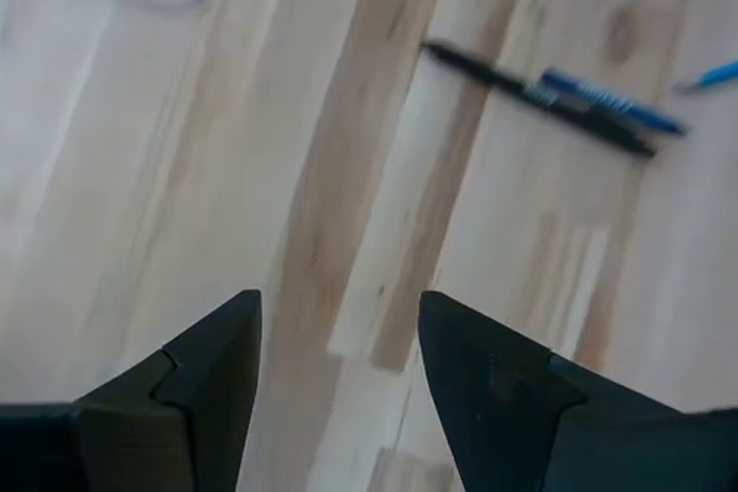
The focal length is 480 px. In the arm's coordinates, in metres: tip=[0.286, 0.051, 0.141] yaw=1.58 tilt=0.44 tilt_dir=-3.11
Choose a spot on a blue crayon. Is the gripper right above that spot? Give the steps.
Blue crayon: pixel (618, 104)
Going straight down, the gripper lands at: (327, 292)
Error right in the image ~ 0.164 m
Error up in the image ~ 0.103 m
Image right, in the arm's axes = (cos(yaw), sin(yaw)) = (cos(1.58), sin(1.58)) = (-0.009, 1.000)
Image up, in the arm's axes = (-sin(yaw), cos(yaw)) = (-1.000, -0.009)
Move = error right * image right + error up * image up = 0.164 * (-0.009, 1.000) + 0.103 * (-1.000, -0.009) = (-0.104, 0.163) m
Target = tip + move = (0.286, 0.051) + (-0.104, 0.163) = (0.182, 0.214) m
Distance to move = sqrt((-0.104)**2 + 0.163**2) = 0.193 m
Lined up (within 0.02 m)? 0.193 >= 0.02, so no
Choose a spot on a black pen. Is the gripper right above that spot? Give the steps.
Black pen: pixel (586, 117)
Going straight down, the gripper lands at: (327, 292)
Error right in the image ~ 0.145 m
Error up in the image ~ 0.096 m
Image right, in the arm's axes = (cos(yaw), sin(yaw)) = (cos(1.58), sin(1.58)) = (-0.009, 1.000)
Image up, in the arm's axes = (-sin(yaw), cos(yaw)) = (-1.000, -0.009)
Move = error right * image right + error up * image up = 0.145 * (-0.009, 1.000) + 0.096 * (-1.000, -0.009) = (-0.097, 0.144) m
Target = tip + move = (0.286, 0.051) + (-0.097, 0.144) = (0.189, 0.195) m
Distance to move = sqrt((-0.097)**2 + 0.144**2) = 0.174 m
Lined up (within 0.02 m)? 0.174 >= 0.02, so no
